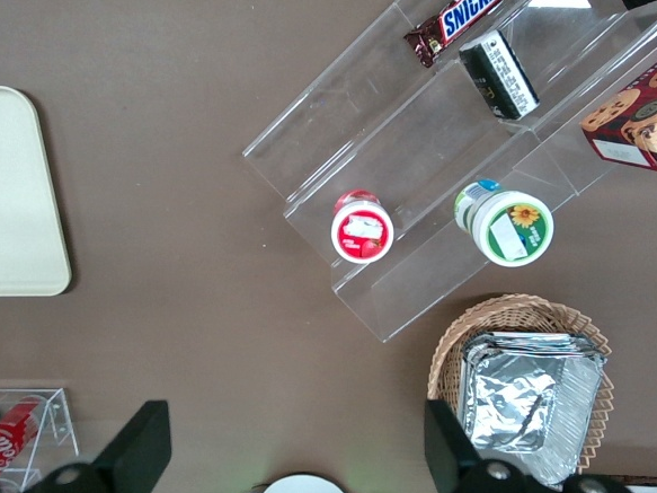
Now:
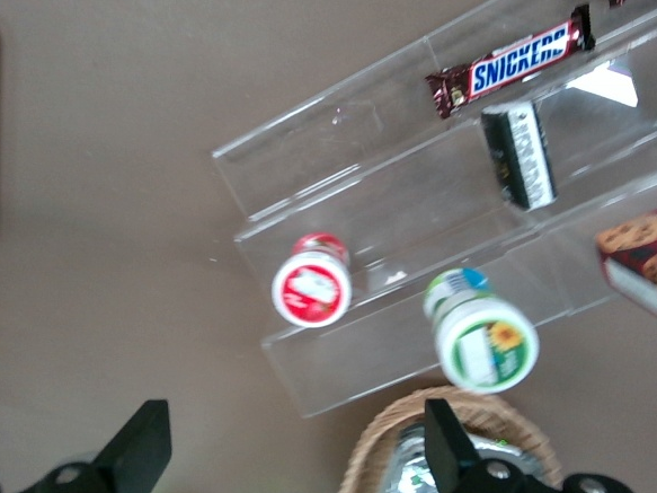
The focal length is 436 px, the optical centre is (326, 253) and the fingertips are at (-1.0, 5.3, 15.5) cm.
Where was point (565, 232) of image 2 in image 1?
[556, 131]
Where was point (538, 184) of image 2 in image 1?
[521, 95]
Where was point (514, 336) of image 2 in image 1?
[532, 213]
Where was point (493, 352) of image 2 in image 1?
[519, 230]
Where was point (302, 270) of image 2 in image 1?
[350, 217]
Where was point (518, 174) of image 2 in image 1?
[503, 90]
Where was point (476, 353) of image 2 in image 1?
[506, 235]
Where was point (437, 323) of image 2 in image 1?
[470, 225]
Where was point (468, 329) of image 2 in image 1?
[495, 217]
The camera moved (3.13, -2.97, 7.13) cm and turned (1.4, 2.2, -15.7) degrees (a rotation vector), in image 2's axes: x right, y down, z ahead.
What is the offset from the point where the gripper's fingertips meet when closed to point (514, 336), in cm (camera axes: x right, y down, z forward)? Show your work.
In image 1: (532, 213)
Lens distortion: small
Without the rotation = (532, 213) rotated by (-1.4, -2.2, 15.7) degrees = (514, 278)
Disparity in y = 278 − 336 = -58 px
Pixels from centre = 278 − 253 = 25 px
Depth = (focal length × move down − pixels from centre × move ahead) / disparity = (436 × (-2.97) − 25 × 7.13) / (-58) = (-1294.92 − 178.25) / (-58) = -1473.17 / (-58) = 25.4 cm
Right of the camera = (x − centre x) × depth / focal length = (514 − 326) × 25.4 / 436 = 11.0 cm
Down from the camera = (y − centre y) × depth / focal length = (336 − 253) × 25.4 / 436 = 4.8 cm
Offset = (right, down, depth) − fingertips = (11.0, 4.8, 25.4) − (-1.0, 5.3, 15.5) = (12.0, -0.5, 9.9) cm
Is that point where the fingertips would close? no
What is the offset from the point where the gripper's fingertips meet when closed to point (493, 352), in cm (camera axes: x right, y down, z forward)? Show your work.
In image 1: (519, 230)
Lens distortion: small
Without the rotation = (519, 230) rotated by (-1.4, -2.2, 15.7) degrees = (497, 291)
Disparity in y = 291 − 352 = -61 px
Pixels from centre = 291 − 253 = 38 px
Depth = (focal length × move down − pixels from centre × move ahead) / disparity = (436 × (-2.97) − 38 × 7.13) / (-61) = (-1294.92 − 270.94) / (-61) = -1565.86 / (-61) = 25.7 cm
Right of the camera = (x − centre x) × depth / focal length = (493 − 326) × 25.7 / 436 = 9.8 cm
Down from the camera = (y − centre y) × depth / focal length = (352 − 253) × 25.7 / 436 = 5.8 cm
Offset = (right, down, depth) − fingertips = (9.8, 5.8, 25.7) − (-1.0, 5.3, 15.5) = (10.8, 0.5, 10.2) cm
Is that point where the fingertips would close? no
